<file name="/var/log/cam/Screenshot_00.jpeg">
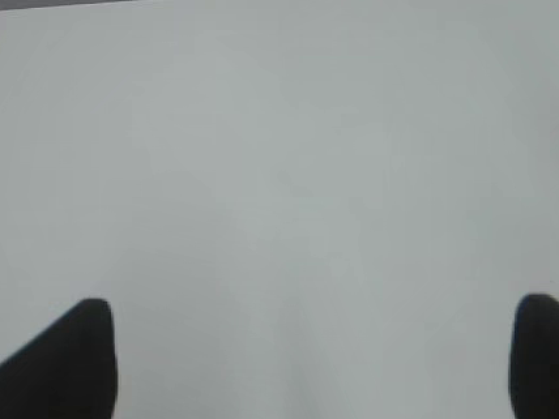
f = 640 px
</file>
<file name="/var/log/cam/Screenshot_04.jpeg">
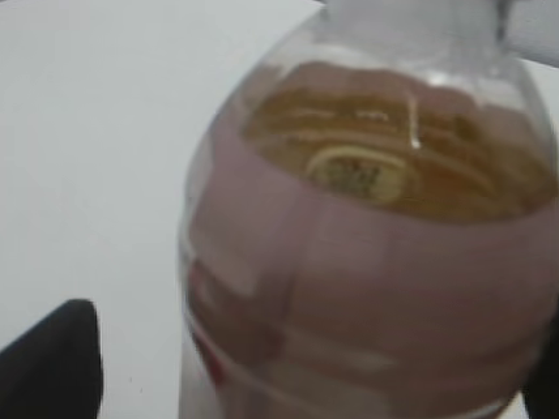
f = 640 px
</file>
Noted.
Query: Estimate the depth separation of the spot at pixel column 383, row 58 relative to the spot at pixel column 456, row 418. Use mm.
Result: about 472 millimetres
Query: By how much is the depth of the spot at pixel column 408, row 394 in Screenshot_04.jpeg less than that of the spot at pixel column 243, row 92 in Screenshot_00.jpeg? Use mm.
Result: 513 millimetres
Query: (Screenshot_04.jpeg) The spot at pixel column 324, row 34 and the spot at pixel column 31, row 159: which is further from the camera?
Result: the spot at pixel column 324, row 34
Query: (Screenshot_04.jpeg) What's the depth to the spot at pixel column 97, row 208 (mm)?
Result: about 347 millimetres
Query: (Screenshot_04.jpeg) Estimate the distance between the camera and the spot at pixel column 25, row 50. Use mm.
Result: about 495 millimetres
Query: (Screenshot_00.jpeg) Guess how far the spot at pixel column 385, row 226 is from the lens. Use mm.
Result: about 484 millimetres
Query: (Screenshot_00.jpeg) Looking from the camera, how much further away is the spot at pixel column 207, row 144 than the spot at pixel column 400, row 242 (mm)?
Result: about 80 millimetres
